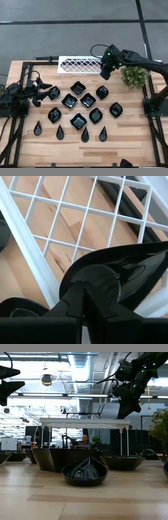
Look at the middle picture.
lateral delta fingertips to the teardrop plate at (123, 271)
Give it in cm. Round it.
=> Right 3 centimetres.
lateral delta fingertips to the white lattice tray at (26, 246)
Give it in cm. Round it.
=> Left 4 centimetres.
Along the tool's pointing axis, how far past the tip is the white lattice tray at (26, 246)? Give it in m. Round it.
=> About 0.02 metres.
